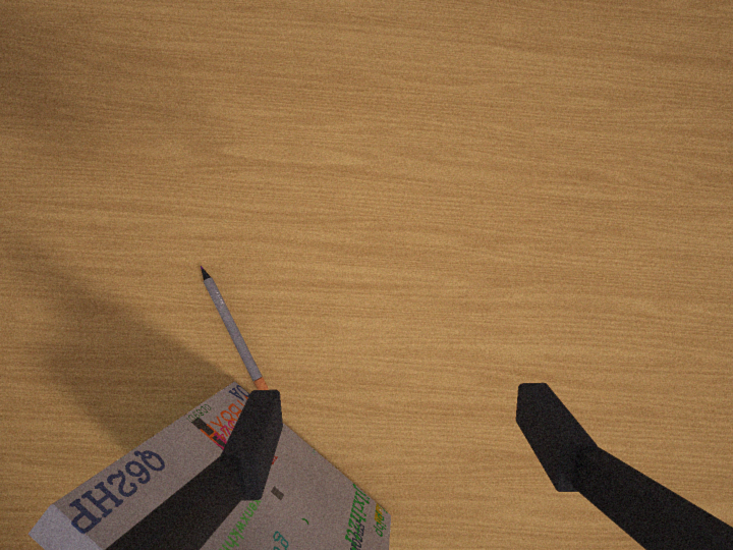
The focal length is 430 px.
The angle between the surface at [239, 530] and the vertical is 15 degrees.
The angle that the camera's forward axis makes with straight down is 11 degrees.
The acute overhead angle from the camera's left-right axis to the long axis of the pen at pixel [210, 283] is 61 degrees.
